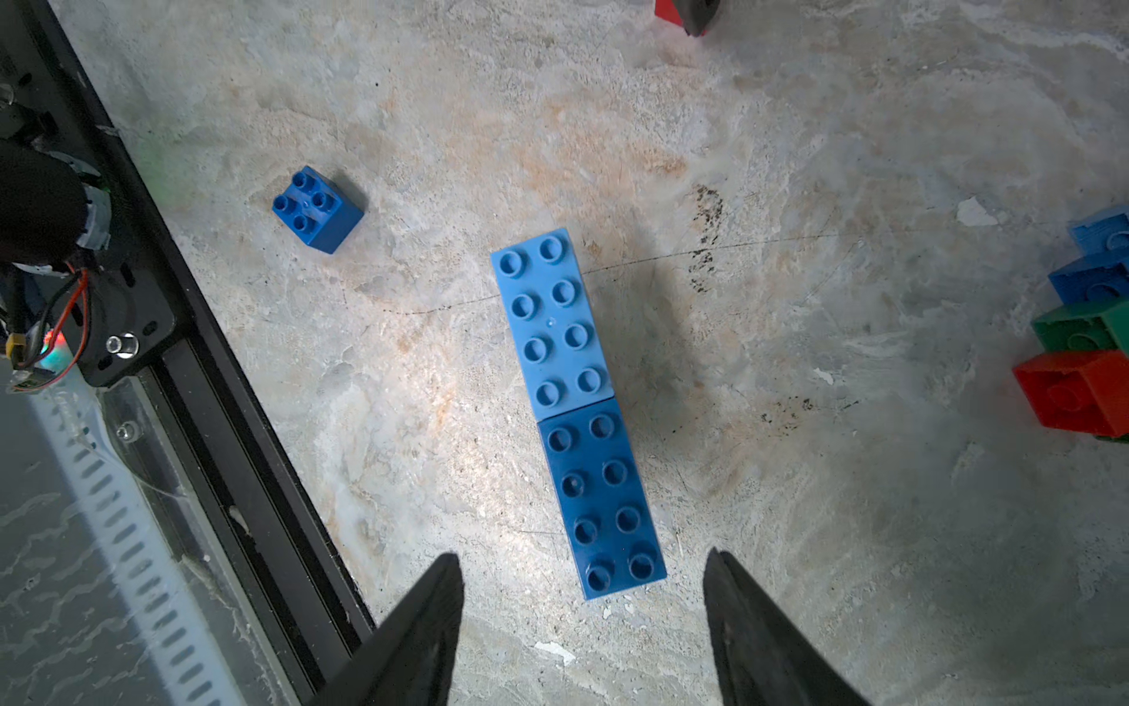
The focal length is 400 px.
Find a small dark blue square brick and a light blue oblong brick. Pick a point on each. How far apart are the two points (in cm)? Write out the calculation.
Small dark blue square brick: at (318, 209), depth ≈ 22.0 cm
Light blue oblong brick: at (554, 318), depth ≈ 14.9 cm
Gap across the image ≈ 14.8 cm
Depth gap = 22.0 - 14.9 = 7.1 cm
Total distance = √(gap across the image² + depth gap²) = √(14.8² + 7.1²) = 16.4 cm
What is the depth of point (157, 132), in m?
0.257
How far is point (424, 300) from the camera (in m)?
0.236
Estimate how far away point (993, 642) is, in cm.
20.2
